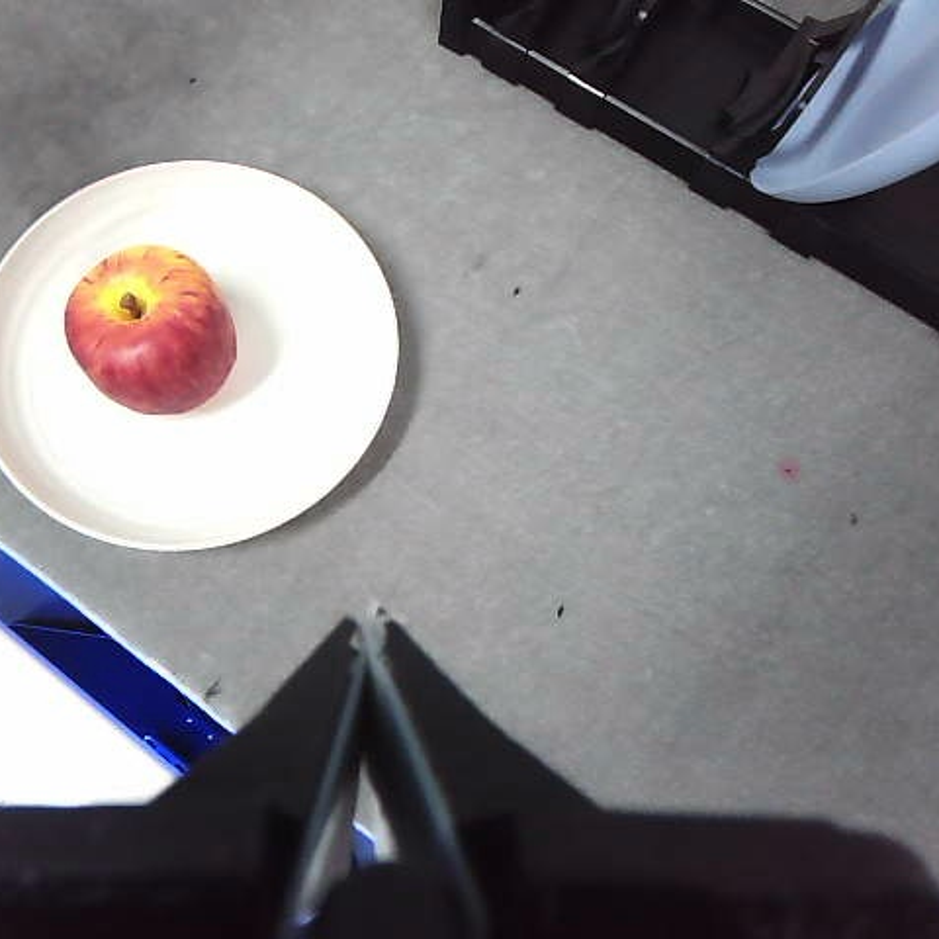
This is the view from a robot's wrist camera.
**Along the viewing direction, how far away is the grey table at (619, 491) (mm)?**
427 mm.

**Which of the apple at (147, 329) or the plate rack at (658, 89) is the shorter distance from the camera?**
The apple.

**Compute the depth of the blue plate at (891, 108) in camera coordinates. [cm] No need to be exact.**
36 cm.

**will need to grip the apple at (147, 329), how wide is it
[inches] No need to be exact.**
3 in.

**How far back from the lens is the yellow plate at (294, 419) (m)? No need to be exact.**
0.43 m.

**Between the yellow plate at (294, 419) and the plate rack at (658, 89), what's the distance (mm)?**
277 mm.

